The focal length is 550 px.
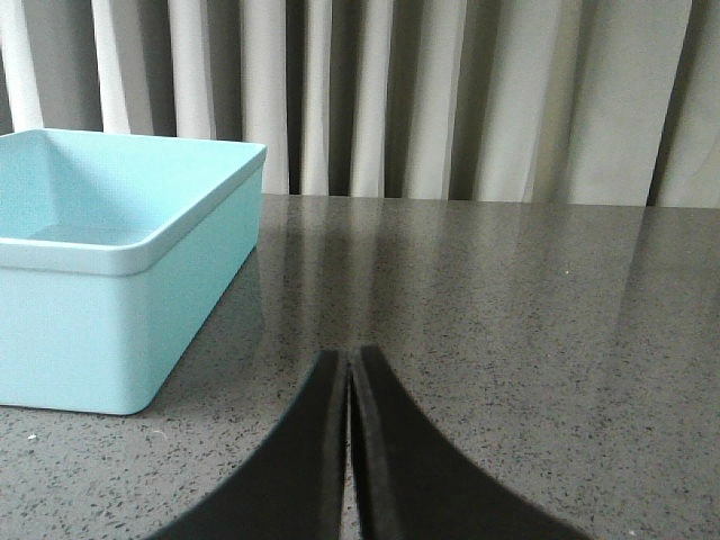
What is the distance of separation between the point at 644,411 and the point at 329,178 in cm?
54.4

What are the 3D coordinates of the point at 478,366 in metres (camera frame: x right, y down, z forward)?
(0.081, 0.083, 0.378)

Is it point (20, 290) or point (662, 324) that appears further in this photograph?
point (662, 324)

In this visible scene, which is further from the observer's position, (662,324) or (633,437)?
(662,324)

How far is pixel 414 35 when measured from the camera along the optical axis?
72.8 centimetres

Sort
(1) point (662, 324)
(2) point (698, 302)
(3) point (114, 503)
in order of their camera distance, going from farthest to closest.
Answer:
1. (2) point (698, 302)
2. (1) point (662, 324)
3. (3) point (114, 503)

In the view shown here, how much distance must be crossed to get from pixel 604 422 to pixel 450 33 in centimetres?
53.5

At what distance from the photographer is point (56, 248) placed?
259mm

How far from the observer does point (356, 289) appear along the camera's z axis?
19.10 inches

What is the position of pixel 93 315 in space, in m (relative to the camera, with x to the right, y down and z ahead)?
(-0.133, 0.035, 0.277)

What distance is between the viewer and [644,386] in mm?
363

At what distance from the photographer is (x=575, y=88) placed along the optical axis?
76.2cm

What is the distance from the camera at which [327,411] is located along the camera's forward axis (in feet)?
0.287

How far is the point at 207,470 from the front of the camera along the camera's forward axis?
0.275 meters

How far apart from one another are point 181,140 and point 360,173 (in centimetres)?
28.8

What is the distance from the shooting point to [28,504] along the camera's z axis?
0.249 m

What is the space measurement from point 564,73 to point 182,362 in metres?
0.627

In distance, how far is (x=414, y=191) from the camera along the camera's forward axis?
2.603 feet

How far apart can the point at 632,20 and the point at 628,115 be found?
0.122m

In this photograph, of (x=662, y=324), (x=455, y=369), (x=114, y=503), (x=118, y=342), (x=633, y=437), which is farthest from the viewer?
(x=662, y=324)

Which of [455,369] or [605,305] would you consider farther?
[605,305]

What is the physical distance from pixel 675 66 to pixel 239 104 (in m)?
0.587

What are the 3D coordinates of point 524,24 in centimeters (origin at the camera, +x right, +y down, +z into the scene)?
(21.1, -28.4, 71.5)
